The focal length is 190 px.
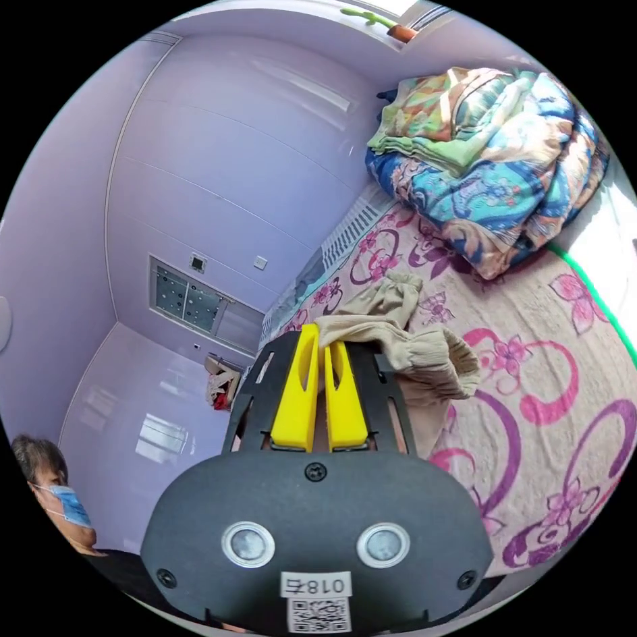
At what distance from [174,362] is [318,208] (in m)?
2.98

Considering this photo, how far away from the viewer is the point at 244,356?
2.47 m

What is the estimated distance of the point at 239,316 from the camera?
79.54 inches

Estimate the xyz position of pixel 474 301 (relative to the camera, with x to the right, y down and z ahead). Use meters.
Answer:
(0.288, -0.033, 0.281)

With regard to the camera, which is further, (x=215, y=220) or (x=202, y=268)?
(x=202, y=268)

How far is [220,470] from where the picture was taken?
0.04 m

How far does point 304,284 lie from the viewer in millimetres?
1272

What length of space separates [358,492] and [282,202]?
1.48 meters

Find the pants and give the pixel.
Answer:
(406, 347)

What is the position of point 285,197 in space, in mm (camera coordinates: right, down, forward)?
(-236, -851, 1180)

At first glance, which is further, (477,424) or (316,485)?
(477,424)

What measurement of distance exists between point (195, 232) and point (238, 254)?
440mm

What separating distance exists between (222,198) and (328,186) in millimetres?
780

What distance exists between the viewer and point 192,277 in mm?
1646

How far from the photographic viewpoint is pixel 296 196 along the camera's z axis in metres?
1.18

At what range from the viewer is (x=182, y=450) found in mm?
1836

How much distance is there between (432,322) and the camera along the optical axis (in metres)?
0.35

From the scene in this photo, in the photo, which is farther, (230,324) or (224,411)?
(224,411)
